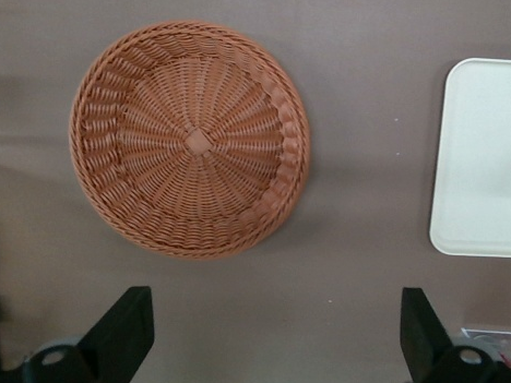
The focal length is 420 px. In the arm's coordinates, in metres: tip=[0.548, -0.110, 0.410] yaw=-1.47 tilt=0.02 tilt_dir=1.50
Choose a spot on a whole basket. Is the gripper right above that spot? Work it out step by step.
Whole basket: at (189, 133)
Spot straight below the gripper: (306, 154)
Error right in the image ≈ -0.153 m
Error up in the image ≈ 0.022 m
Image right, in the arm's axes = (cos(yaw), sin(yaw)) = (cos(-1.47), sin(-1.47)) = (0.101, -0.995)
Image up, in the arm's axes = (-sin(yaw), cos(yaw)) = (0.995, 0.101)
Move = error right × image right + error up × image up = -0.153 × (0.101, -0.995) + 0.022 × (0.995, 0.101) = (0.006, 0.154) m
Target = tip + move = (0.548, -0.110) + (0.006, 0.154) = (0.554, 0.044) m
Distance to move = √(0.006² + 0.154²) = 0.154 m
Lined up (within 0.02 m)? 0.154 ≥ 0.02, so no
